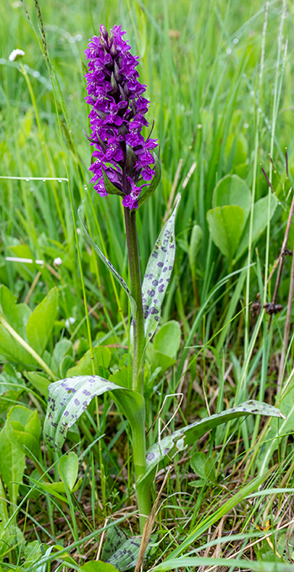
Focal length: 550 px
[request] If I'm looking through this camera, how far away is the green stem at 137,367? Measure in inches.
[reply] 11.1 inches
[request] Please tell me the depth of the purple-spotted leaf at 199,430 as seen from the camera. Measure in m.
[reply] 0.283 meters
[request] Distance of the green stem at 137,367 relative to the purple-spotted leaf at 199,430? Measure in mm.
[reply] 46 millimeters
